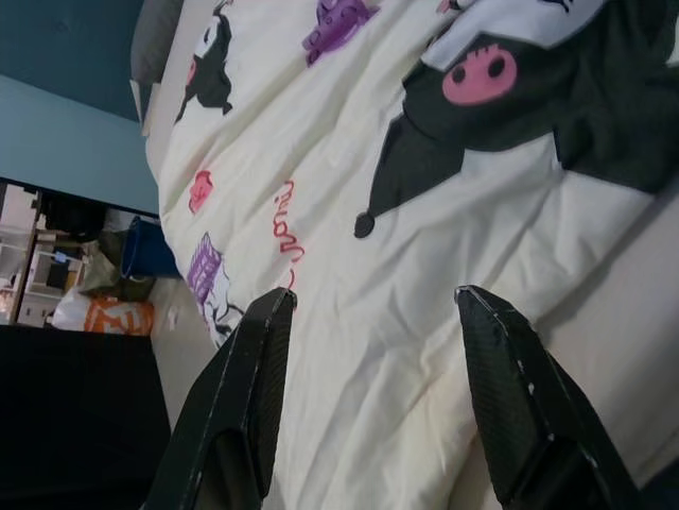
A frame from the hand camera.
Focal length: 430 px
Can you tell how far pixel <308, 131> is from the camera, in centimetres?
around 40.9 centimetres

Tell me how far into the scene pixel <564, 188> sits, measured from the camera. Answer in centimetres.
around 21.8 centimetres

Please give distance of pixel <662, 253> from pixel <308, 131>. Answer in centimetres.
around 30.0 centimetres

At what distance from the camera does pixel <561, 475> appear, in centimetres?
around 7.0 centimetres

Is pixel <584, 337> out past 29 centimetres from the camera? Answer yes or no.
no

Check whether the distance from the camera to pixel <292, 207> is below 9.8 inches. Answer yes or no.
no

